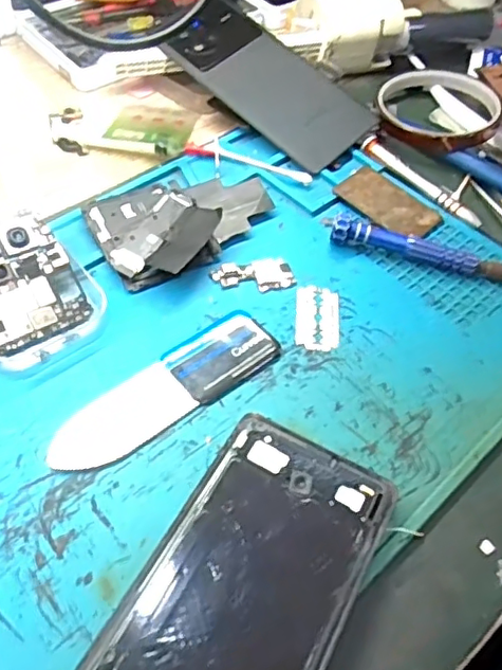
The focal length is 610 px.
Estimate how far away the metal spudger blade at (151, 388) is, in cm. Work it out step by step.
Opposite edges: (49, 467), (266, 331)
Actual span ≈ 12.0 cm
Apparent span = √((266 - 49)² + (467 - 331)²) = 256 px
Distance = focal length · actual span / apparent span = 610 · 12.0 / 256 = 28.6 cm
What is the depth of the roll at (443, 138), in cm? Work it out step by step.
Opposite edges: (376, 99), (500, 122)
Actual span ≈ 8.7 cm
Apparent span = √((500 - 376)² + (122 - 99)²) = 126 px
Distance = focal length · actual span / apparent span = 610 · 8.7 / 126 = 42.1 cm
